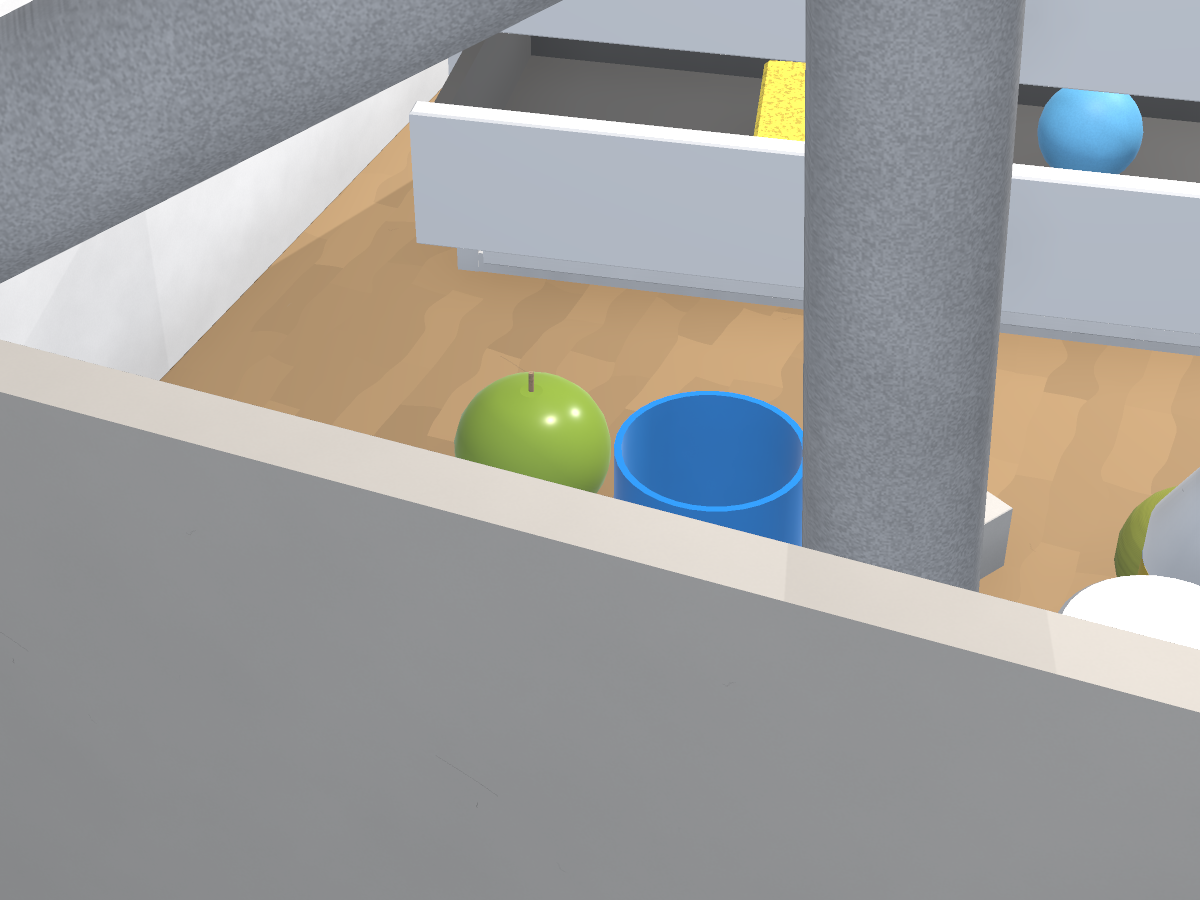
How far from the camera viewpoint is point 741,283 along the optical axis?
110.9cm

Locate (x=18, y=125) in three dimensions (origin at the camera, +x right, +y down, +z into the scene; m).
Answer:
(-0.126, -0.070, 0.457)

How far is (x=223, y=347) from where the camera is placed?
1.097 metres

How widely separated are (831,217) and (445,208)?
461 millimetres

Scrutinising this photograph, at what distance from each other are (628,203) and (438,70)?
438 millimetres

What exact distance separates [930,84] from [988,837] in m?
0.181

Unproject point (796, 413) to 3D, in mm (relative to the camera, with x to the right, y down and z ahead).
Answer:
(98, -18, 1053)

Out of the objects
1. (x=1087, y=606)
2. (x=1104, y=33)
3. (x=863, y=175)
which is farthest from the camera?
(x=1104, y=33)

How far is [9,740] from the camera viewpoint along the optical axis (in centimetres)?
64.5

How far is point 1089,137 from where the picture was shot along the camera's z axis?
1001 mm

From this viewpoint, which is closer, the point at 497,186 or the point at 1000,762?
the point at 1000,762

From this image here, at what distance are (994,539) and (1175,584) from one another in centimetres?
18.0

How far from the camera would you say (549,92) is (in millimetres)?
1106

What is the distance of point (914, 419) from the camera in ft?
1.862

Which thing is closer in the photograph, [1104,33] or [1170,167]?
[1104,33]

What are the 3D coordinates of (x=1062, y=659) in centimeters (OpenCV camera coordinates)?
(10.4, 4.7, 47.3)

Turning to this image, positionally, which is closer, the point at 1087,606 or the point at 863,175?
the point at 863,175

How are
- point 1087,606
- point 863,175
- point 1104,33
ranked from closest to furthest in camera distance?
point 863,175 → point 1087,606 → point 1104,33

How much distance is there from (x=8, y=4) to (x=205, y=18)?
0.503 m

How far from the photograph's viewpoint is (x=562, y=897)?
58.5 centimetres

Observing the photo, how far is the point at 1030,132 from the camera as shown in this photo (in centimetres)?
107.4

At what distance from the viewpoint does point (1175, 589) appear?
76.7 centimetres

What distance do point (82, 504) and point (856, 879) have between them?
0.226m
